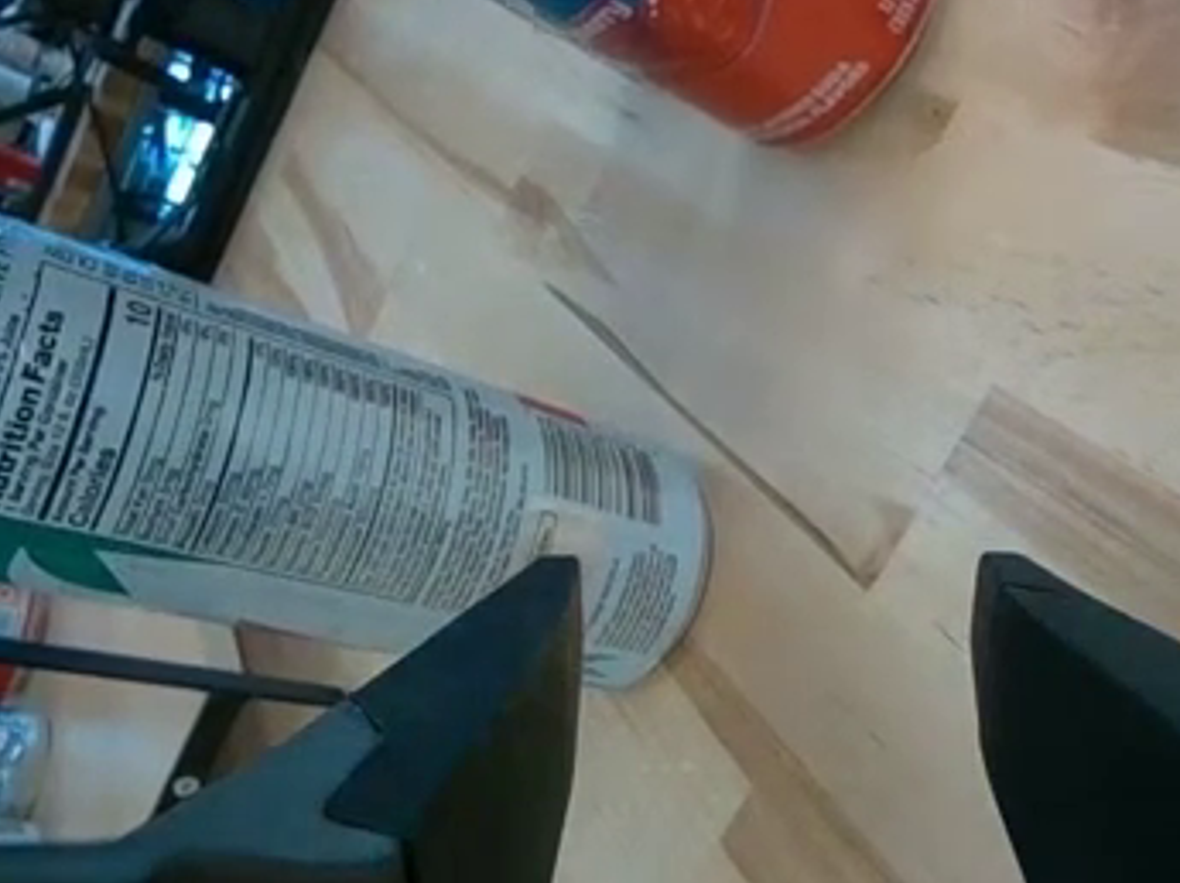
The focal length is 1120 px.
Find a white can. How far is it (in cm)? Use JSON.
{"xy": [94, 432], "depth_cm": 16.5}
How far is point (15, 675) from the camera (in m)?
0.531
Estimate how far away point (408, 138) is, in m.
0.478
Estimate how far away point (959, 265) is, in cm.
21.2
